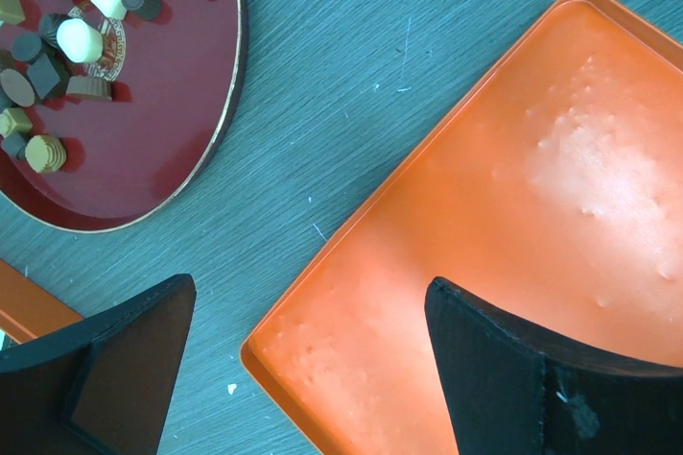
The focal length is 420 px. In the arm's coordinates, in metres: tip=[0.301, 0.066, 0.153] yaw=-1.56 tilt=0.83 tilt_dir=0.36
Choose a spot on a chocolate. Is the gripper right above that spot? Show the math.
Chocolate: pixel (46, 72)
Going straight down, the gripper lands at: (383, 241)
Gap right in the image ≈ -0.268 m
Gap up in the image ≈ 0.131 m
Image right, in the arm's axes = (cos(yaw), sin(yaw)) = (cos(-1.56), sin(-1.56)) = (0.011, -1.000)
Image up, in the arm's axes = (-sin(yaw), cos(yaw)) = (1.000, 0.011)
Move = gap right · image right + gap up · image up = -0.268 · (0.011, -1.000) + 0.131 · (1.000, 0.011) = (0.128, 0.269) m
Goal = tip + move = (0.301, 0.066) + (0.128, 0.269) = (0.429, 0.335) m
Length of the move = √(0.128² + 0.269²) = 0.298 m
Lined up (within 0.02 m)? 0.298 ≥ 0.02, so no
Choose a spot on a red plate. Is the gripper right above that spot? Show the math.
Red plate: pixel (140, 139)
Going straight down, the gripper lands at: (383, 241)
Gap right in the image ≈ -0.195 m
Gap up in the image ≈ 0.076 m
Image right, in the arm's axes = (cos(yaw), sin(yaw)) = (cos(-1.56), sin(-1.56)) = (0.011, -1.000)
Image up, in the arm's axes = (-sin(yaw), cos(yaw)) = (1.000, 0.011)
Move = gap right · image right + gap up · image up = -0.195 · (0.011, -1.000) + 0.076 · (1.000, 0.011) = (0.074, 0.196) m
Goal = tip + move = (0.301, 0.066) + (0.074, 0.196) = (0.375, 0.262) m
Length of the move = √(0.074² + 0.196²) = 0.210 m
Lined up (within 0.02 m)? 0.210 ≥ 0.02, so no
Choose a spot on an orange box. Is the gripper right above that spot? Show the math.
Orange box: pixel (552, 203)
Going straight down, the gripper lands at: (383, 241)
Gap right in the image ≈ 0.100 m
Gap up in the image ≈ 0.027 m
Image right, in the arm's axes = (cos(yaw), sin(yaw)) = (cos(-1.56), sin(-1.56)) = (0.011, -1.000)
Image up, in the arm's axes = (-sin(yaw), cos(yaw)) = (1.000, 0.011)
Move = gap right · image right + gap up · image up = 0.100 · (0.011, -1.000) + 0.027 · (1.000, 0.011) = (0.028, -0.100) m
Goal = tip + move = (0.301, 0.066) + (0.028, -0.100) = (0.329, -0.034) m
Length of the move = √(0.028² + (-0.100)²) = 0.104 m
Lined up (within 0.02 m)? 0.104 ≥ 0.02, so no
